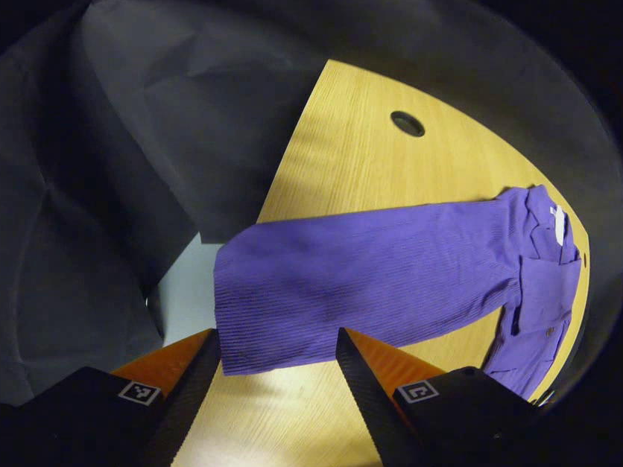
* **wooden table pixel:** <350, 164>
